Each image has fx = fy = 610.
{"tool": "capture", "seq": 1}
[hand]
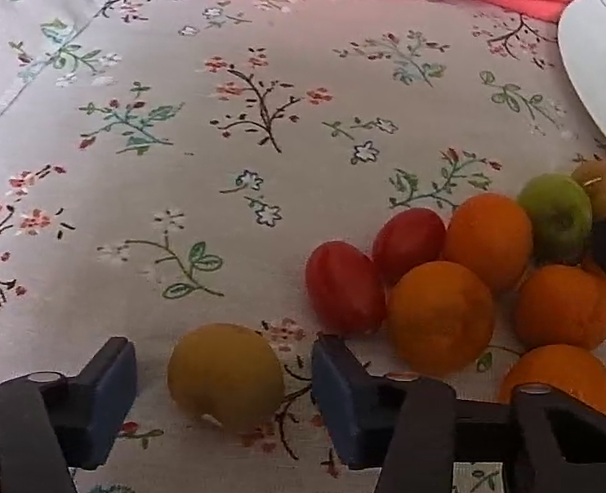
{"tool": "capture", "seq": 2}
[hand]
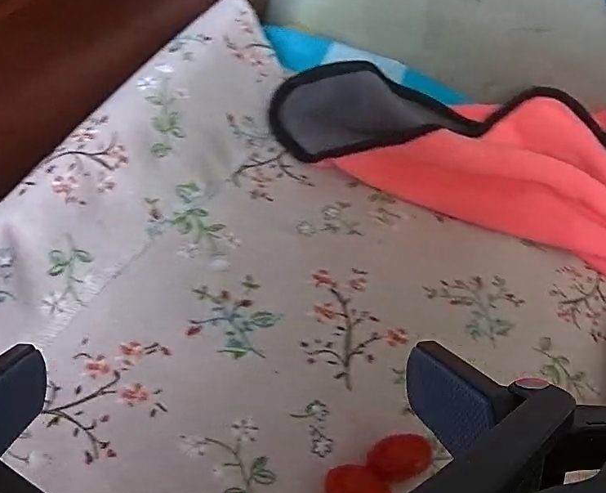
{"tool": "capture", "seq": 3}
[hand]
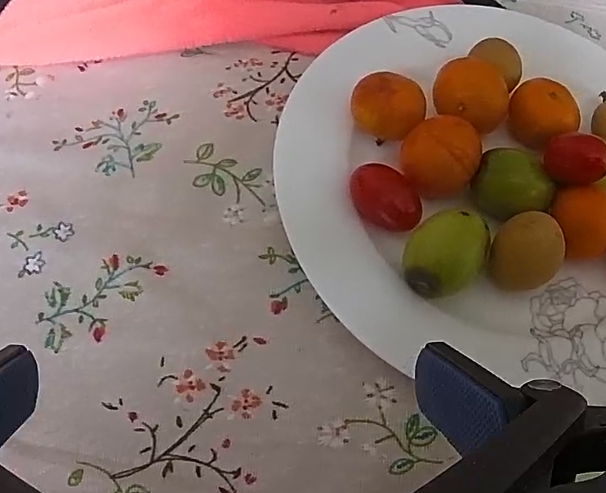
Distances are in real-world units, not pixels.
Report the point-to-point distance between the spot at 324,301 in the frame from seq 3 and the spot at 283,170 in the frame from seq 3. 2.2 inches
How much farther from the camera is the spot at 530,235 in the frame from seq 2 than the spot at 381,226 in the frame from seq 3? 4.2 inches
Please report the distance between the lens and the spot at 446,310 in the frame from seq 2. 11.8 inches
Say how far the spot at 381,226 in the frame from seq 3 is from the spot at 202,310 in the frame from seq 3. 2.9 inches
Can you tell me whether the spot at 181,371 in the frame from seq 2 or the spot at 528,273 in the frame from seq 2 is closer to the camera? The spot at 181,371 in the frame from seq 2
